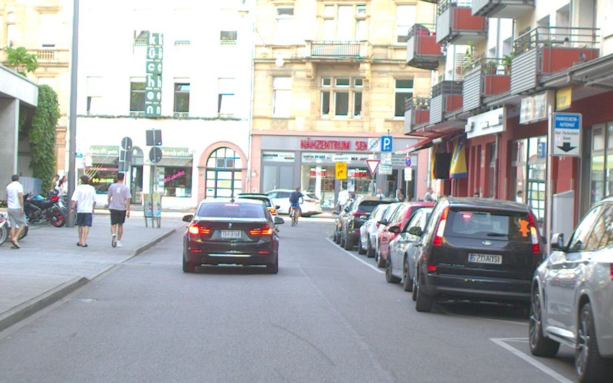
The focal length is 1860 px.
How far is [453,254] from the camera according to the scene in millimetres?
24838

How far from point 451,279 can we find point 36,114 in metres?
44.6

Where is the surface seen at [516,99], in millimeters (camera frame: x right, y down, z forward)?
(5430, -2358, 48157)

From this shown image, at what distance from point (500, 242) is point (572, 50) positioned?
1709 centimetres

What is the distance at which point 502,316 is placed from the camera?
25730 millimetres

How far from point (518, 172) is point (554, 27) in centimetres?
702

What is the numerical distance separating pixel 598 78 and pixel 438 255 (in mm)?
13406

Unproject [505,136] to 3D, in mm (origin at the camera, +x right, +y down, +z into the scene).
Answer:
(6398, -1751, 59766)

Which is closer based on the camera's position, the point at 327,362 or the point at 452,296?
the point at 327,362

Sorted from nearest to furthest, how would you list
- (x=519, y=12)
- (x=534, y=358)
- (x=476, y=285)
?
1. (x=534, y=358)
2. (x=476, y=285)
3. (x=519, y=12)

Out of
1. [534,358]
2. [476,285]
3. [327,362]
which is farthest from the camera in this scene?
[476,285]

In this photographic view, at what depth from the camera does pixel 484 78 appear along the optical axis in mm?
61076

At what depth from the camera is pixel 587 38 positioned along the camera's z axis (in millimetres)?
44839

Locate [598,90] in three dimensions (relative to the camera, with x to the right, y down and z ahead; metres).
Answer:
(6.34, -2.16, 40.50)

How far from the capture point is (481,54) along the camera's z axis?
61.0 m

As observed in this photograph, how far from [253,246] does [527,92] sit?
1286 cm

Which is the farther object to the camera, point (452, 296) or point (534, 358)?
point (452, 296)

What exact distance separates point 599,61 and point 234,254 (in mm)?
8686

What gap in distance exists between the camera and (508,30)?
2370 inches

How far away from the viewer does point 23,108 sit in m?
61.7

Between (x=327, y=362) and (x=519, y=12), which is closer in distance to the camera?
(x=327, y=362)

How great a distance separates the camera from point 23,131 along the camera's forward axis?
61.8 metres

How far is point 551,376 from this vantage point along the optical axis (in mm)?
16888
